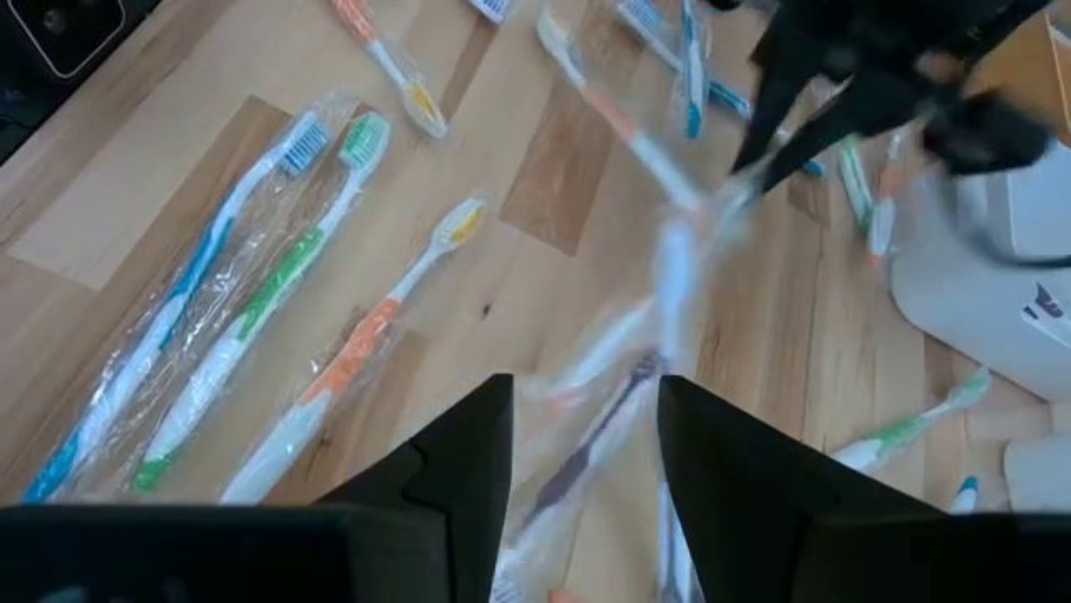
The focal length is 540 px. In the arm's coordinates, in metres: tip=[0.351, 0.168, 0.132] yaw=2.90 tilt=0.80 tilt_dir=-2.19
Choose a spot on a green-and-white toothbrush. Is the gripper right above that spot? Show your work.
Green-and-white toothbrush: at (362, 151)
Where the gripper would land: (442, 461)
Offset right in the image ≈ -0.050 m
Offset up in the image ≈ 0.137 m
Image right, in the arm's axes = (cos(yaw), sin(yaw)) = (cos(2.90), sin(2.90)) = (-0.971, 0.239)
Image up, in the arm's axes = (-sin(yaw), cos(yaw)) = (-0.239, -0.971)
Move = offset right × image right + offset up × image up = -0.050 × (-0.971, 0.239) + 0.137 × (-0.239, -0.971) = (0.016, -0.145) m
Goal = tip + move = (0.351, 0.168) + (0.016, -0.145) = (0.367, 0.023) m
Length of the move = √(0.016² + (-0.145)²) = 0.146 m
Lined up (within 0.02 m)? 0.146 ≥ 0.02, so no
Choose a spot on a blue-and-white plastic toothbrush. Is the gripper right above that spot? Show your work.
Blue-and-white plastic toothbrush: at (298, 149)
Where the gripper would land: (442, 461)
Offset right in the image ≈ -0.077 m
Offset up in the image ≈ 0.132 m
Image right, in the arm's axes = (cos(yaw), sin(yaw)) = (cos(2.90), sin(2.90)) = (-0.971, 0.239)
Image up, in the arm's axes = (-sin(yaw), cos(yaw)) = (-0.239, -0.971)
Move = offset right × image right + offset up × image up = -0.077 × (-0.971, 0.239) + 0.132 × (-0.239, -0.971) = (0.043, -0.147) m
Goal = tip + move = (0.351, 0.168) + (0.043, -0.147) = (0.394, 0.021) m
Length of the move = √(0.043² + (-0.147)²) = 0.153 m
Lined up (within 0.02 m)? 0.153 ≥ 0.02, so no
